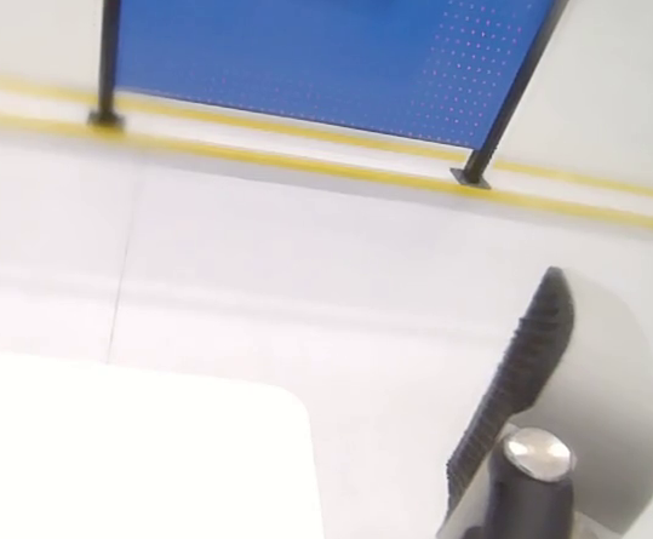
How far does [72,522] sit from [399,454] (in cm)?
101.3

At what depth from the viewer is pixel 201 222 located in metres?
1.705

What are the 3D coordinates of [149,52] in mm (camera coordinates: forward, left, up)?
(1944, 608, 747)

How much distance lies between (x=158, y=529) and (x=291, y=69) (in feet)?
6.312

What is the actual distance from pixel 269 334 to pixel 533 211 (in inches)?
50.88

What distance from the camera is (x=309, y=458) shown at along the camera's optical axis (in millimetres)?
446

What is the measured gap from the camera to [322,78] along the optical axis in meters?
2.116

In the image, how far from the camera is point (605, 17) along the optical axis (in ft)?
7.122

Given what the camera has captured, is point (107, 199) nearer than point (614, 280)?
Yes

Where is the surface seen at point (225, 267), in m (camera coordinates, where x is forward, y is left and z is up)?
(1.586, 0.283, 0.009)

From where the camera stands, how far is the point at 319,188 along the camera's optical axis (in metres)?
2.021

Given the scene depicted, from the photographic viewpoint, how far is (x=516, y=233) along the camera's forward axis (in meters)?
2.160

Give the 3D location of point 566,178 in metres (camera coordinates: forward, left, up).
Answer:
(2.581, -0.960, 0.371)

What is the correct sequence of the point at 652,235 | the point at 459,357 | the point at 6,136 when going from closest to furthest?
the point at 459,357 → the point at 6,136 → the point at 652,235

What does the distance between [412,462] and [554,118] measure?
5.342 ft

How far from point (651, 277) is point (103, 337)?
6.070 ft

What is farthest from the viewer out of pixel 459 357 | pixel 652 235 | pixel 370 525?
pixel 652 235

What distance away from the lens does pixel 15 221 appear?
4.878ft

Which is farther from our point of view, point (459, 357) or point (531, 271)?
point (531, 271)

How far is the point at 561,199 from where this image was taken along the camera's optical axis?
244.4 centimetres

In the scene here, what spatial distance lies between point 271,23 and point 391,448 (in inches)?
56.06

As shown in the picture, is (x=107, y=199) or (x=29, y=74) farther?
(x=29, y=74)

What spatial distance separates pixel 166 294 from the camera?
1441mm
